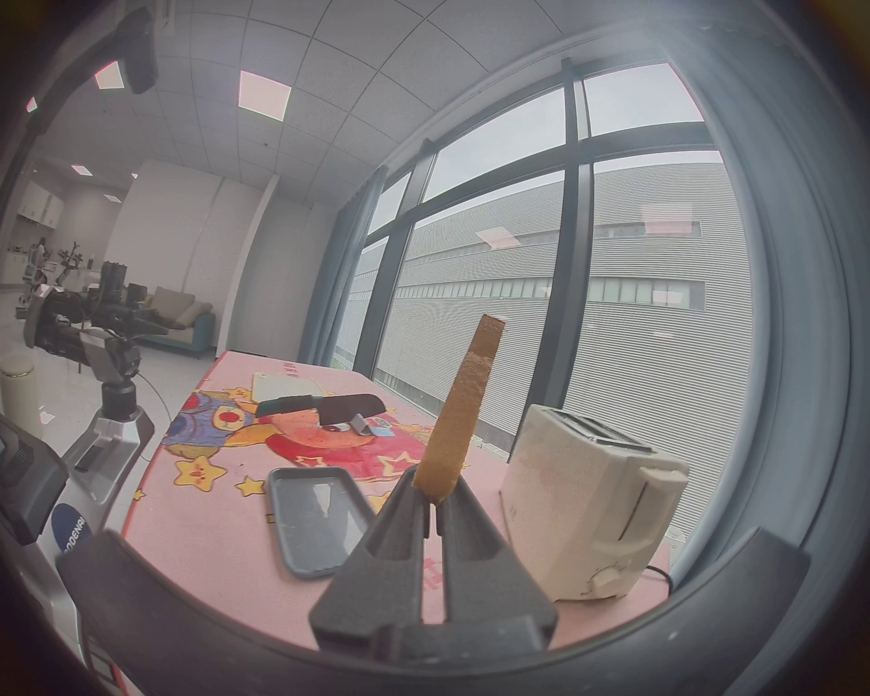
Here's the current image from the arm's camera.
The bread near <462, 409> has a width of 1cm.
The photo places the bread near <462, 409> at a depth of 8cm.
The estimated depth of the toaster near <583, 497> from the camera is 15cm.
